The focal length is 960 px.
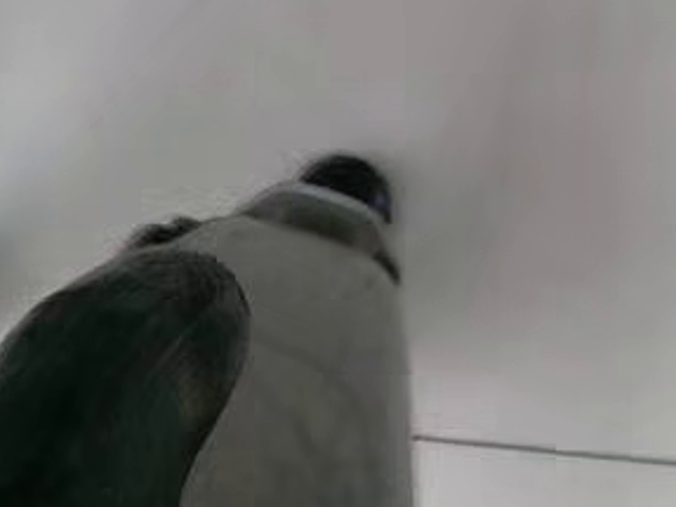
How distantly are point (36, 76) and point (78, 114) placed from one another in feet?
0.12

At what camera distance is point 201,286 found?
94mm

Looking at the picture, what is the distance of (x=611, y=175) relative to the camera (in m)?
0.58

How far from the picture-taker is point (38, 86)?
1.955 ft

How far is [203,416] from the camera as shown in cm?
9.4

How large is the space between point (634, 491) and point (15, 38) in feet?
1.58

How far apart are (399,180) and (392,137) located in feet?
0.09

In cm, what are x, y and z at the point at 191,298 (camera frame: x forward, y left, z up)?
(9.2, 1.4, -0.4)

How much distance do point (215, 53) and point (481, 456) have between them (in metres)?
0.31

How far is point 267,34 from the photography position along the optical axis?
585 millimetres

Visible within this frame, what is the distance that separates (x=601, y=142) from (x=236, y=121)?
226 millimetres

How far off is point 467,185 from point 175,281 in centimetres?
50.4

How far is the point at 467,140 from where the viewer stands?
1.906 feet

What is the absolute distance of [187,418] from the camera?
88 millimetres

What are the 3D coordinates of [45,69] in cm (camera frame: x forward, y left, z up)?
(59.5, 17.9, 11.4)

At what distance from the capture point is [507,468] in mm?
621

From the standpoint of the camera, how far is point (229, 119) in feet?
1.94

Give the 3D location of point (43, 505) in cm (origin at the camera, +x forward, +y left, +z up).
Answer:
(6.4, 1.9, -1.6)
